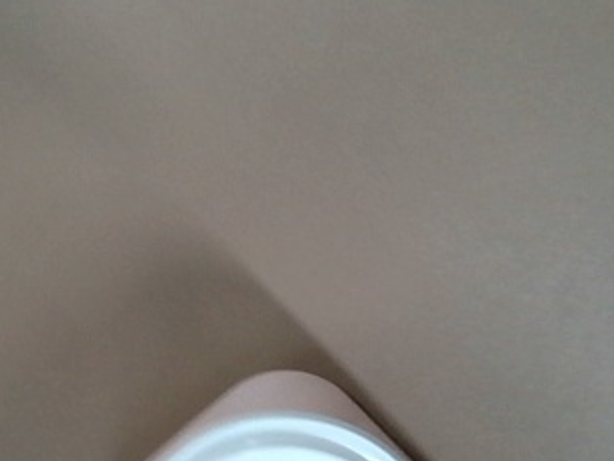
Q1. From where this photo was taken, how far away is the point at x=570, y=342?
[A] 798 mm
[B] 440 mm
A1. B

Q2. What is the distance between the camera and the point at x=413, y=19?
[A] 412 mm
[B] 233 mm
A2. A

Q3. Check: the point at x=382, y=114 nearer than 850 mm to camera?
[A] Yes
[B] No
A3. A

Q4. The point at x=382, y=114 from the point at x=110, y=399, distance?
[A] 221 mm
[B] 400 mm
A4. A

Q5. 800 mm — is the point at x=558, y=251 closer than that to the camera?
[A] No
[B] Yes
A5. B

Q6. Estimate the camera's range to the point at x=110, y=399.
[A] 443 mm
[B] 272 mm
A6. A

